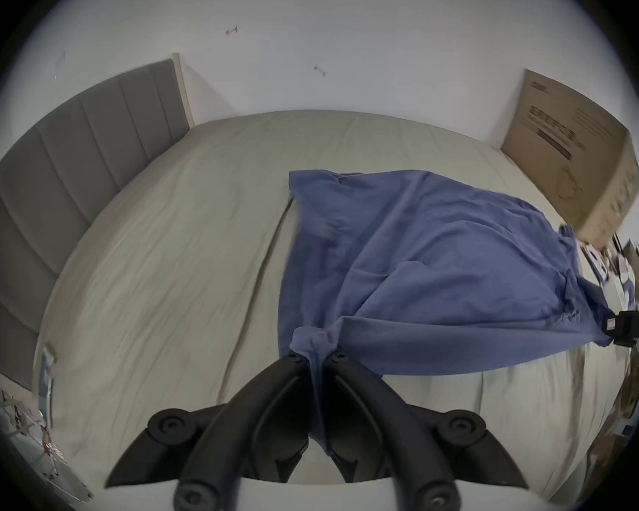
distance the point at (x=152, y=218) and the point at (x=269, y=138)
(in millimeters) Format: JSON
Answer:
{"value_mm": 339}
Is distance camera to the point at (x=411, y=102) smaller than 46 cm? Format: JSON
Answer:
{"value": false}
